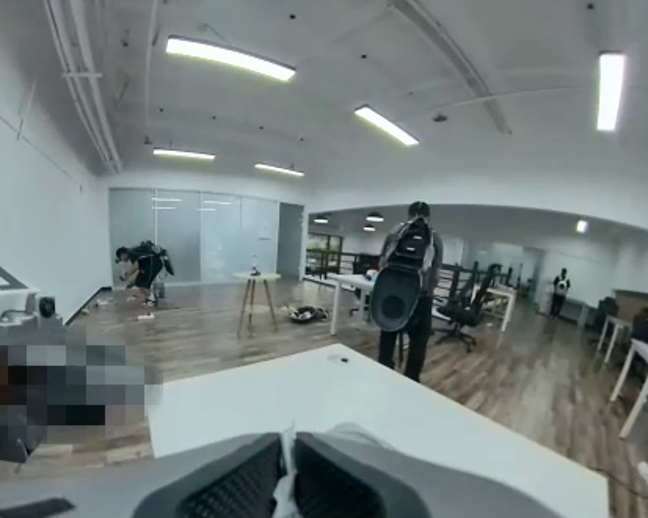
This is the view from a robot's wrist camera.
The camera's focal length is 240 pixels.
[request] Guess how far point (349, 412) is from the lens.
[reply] Depth: 0.4 meters.
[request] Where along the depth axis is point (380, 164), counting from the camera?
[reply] The depth is 5.2 meters.
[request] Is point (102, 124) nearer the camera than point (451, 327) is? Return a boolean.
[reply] true
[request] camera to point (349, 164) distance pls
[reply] I'd estimate 5.8 meters.
